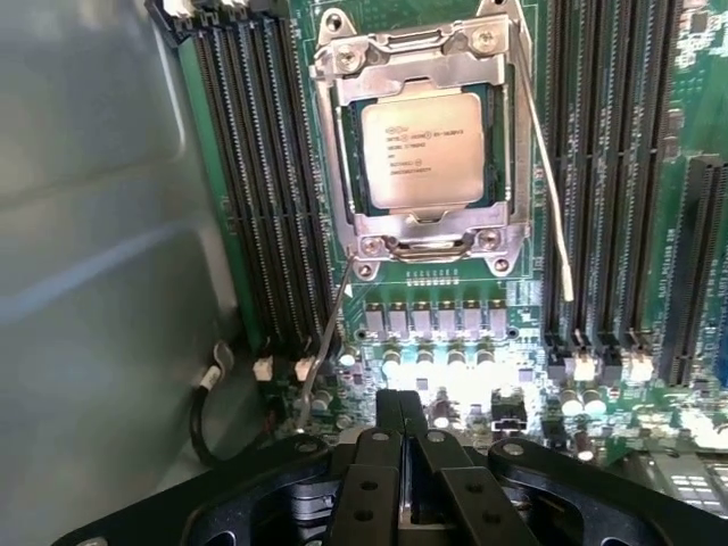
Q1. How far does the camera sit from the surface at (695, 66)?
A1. About 145 millimeters

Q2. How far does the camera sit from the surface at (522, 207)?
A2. About 171 millimeters

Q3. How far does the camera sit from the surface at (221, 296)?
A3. About 208 millimeters

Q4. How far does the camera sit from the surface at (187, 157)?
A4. About 181 millimeters

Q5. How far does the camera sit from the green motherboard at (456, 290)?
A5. About 191 millimeters

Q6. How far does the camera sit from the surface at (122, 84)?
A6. About 148 millimeters

